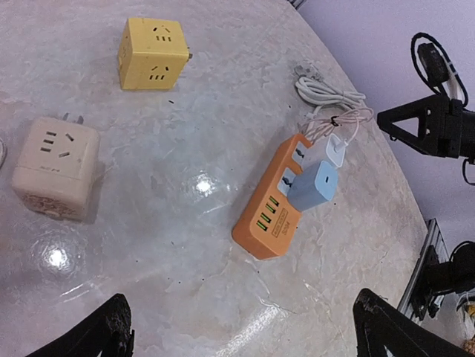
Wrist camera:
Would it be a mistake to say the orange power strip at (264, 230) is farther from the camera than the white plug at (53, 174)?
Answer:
no
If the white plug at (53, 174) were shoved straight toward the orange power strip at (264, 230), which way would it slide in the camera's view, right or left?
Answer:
right
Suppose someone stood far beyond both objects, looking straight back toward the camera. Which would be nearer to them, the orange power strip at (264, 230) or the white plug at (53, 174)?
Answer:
the orange power strip
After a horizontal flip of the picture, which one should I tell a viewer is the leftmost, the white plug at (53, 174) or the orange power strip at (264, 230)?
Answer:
the orange power strip
